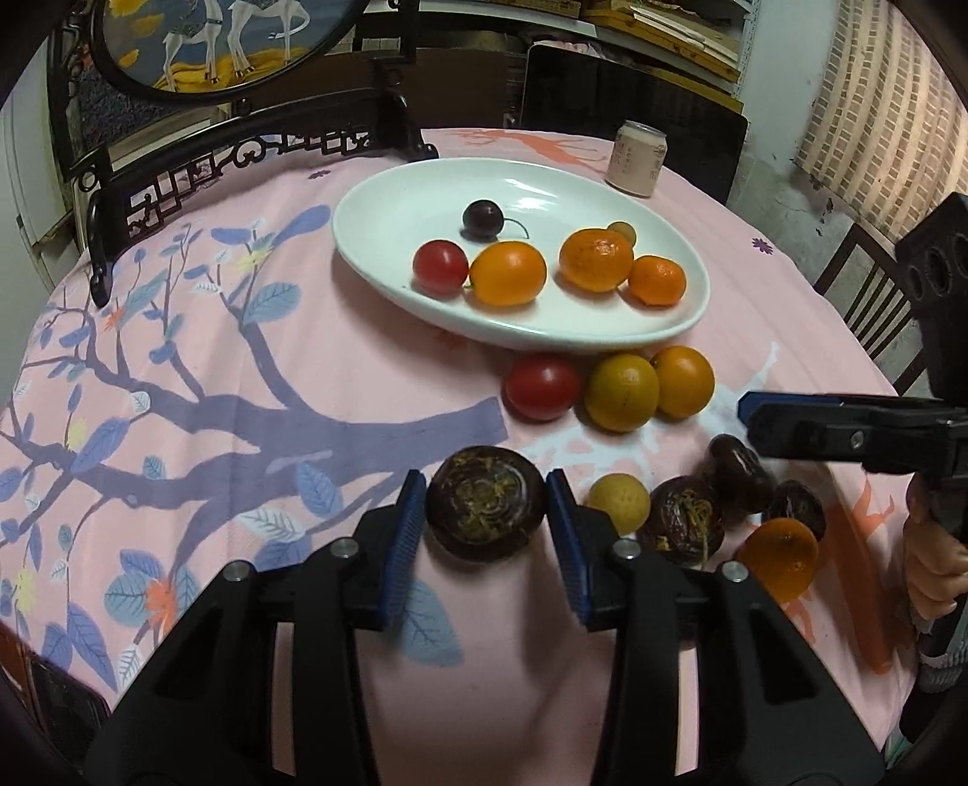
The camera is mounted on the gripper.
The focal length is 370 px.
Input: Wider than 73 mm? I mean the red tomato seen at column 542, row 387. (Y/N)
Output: N.
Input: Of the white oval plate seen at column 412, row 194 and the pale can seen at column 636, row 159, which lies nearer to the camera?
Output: The white oval plate.
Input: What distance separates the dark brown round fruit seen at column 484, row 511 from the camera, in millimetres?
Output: About 108 mm.
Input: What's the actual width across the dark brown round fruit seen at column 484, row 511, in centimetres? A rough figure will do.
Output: About 4 cm.
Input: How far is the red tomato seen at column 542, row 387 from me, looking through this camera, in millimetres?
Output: About 154 mm.
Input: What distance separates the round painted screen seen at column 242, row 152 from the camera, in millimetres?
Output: About 269 mm.
